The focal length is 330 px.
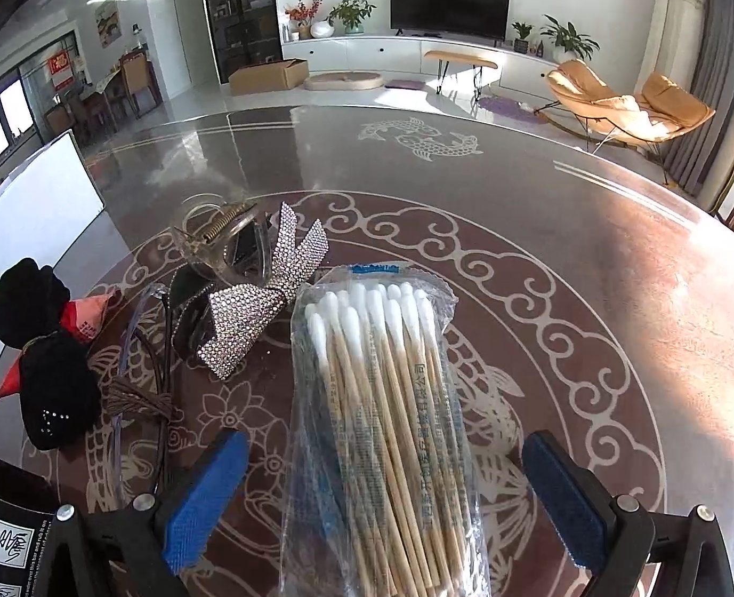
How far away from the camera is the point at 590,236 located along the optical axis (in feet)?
0.587

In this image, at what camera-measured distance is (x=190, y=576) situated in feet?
0.243

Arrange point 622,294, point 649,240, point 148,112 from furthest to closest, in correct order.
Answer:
point 148,112, point 649,240, point 622,294

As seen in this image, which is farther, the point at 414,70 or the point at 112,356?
the point at 414,70

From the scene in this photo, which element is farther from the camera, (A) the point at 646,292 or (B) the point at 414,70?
(B) the point at 414,70

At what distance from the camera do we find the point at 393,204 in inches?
7.80

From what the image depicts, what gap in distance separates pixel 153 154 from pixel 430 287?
410mm

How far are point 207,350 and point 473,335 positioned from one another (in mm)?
110

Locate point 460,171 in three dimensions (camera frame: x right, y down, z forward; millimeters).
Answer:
(68, -96, 225)

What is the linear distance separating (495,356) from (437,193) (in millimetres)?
122

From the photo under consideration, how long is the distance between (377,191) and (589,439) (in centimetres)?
18.5

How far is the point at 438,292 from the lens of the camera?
125 mm

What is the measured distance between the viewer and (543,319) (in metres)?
0.138

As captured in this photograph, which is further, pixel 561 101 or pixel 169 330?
pixel 561 101

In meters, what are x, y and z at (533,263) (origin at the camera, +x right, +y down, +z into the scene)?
(0.090, -0.021, 0.162)

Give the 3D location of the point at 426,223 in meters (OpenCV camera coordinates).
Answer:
(0.034, -0.044, 0.184)

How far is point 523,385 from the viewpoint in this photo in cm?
11.8

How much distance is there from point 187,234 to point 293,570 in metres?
0.129

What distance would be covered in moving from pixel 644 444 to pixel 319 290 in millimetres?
156

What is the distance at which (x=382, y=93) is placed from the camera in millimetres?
2047

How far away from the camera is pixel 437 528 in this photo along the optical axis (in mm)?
77

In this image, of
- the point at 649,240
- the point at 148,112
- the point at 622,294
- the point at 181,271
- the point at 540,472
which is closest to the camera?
the point at 540,472

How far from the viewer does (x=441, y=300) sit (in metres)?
0.124
